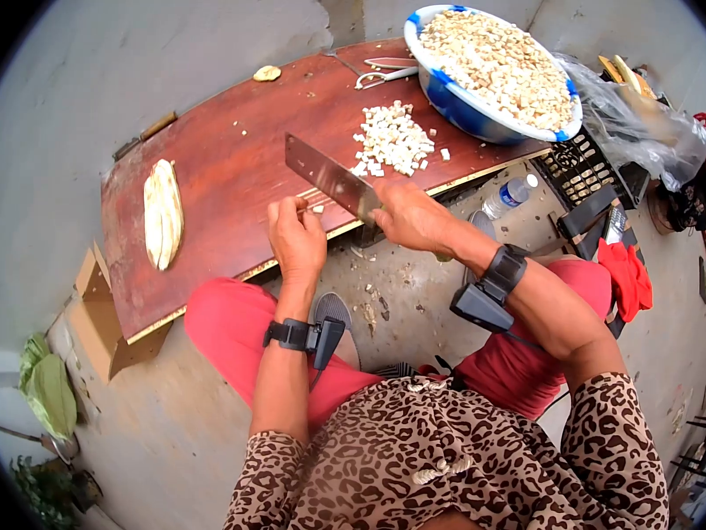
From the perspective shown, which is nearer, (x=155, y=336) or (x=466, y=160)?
(x=466, y=160)

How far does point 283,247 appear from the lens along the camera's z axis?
1.074 ft

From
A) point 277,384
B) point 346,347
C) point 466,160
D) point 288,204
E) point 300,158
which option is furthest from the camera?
point 346,347

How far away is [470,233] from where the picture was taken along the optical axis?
0.868 feet

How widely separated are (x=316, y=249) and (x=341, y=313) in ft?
1.081

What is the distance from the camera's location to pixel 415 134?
0.421 m

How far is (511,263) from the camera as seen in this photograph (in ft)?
0.780

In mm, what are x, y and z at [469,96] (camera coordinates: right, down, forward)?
(162, -243, 306)

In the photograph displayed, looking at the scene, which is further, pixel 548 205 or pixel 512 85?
pixel 548 205

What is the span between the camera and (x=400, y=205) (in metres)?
0.286

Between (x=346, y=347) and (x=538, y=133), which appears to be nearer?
(x=538, y=133)

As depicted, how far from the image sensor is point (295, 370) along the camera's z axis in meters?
0.307

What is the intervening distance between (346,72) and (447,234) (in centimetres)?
41.3

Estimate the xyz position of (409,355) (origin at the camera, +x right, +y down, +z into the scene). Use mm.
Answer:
(142, 228, 651)

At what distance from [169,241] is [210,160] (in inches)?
6.38

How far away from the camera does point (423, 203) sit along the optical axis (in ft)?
0.930

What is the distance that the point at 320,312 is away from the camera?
25.37 inches

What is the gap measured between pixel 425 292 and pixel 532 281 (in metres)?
0.449

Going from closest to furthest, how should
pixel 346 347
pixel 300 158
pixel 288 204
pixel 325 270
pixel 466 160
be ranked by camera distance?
1. pixel 288 204
2. pixel 300 158
3. pixel 466 160
4. pixel 346 347
5. pixel 325 270

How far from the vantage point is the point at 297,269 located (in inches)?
12.82

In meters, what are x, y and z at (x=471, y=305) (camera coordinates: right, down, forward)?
(0.119, 0.041, 0.255)

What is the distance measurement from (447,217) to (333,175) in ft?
0.747

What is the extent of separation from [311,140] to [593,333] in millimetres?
479
